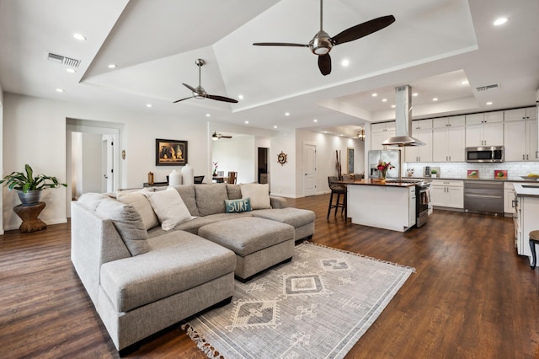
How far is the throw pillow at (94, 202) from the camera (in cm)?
270.4
